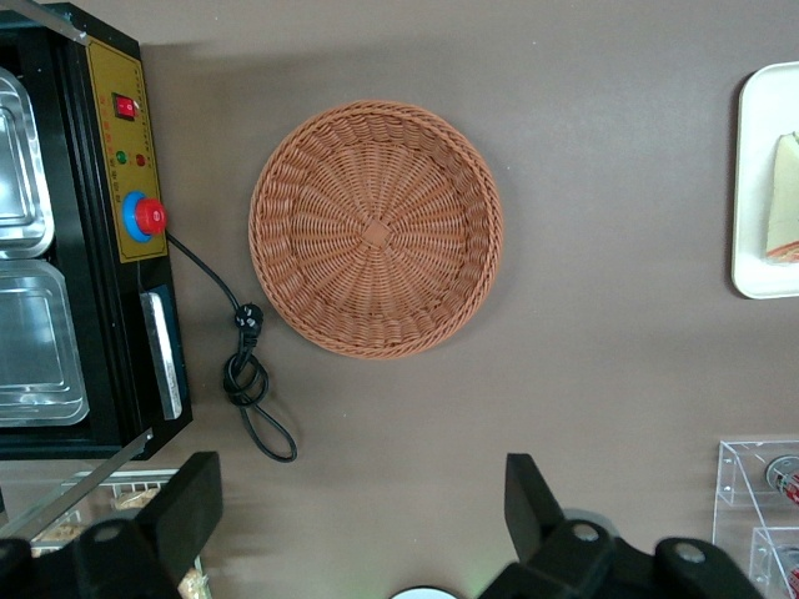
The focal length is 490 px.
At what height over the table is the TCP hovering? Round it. The tips are 18 inches up.
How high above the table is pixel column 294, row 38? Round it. Its height is 0 inches.
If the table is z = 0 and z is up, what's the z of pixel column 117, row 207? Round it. It's 4 inches up.
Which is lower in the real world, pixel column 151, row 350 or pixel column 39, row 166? It's pixel column 151, row 350.
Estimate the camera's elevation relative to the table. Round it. It's 24 inches up.
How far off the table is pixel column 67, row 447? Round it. Its height is 5 inches.
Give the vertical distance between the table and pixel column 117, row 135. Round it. It's 4 inches up.
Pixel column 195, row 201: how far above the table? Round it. Its height is 0 inches.
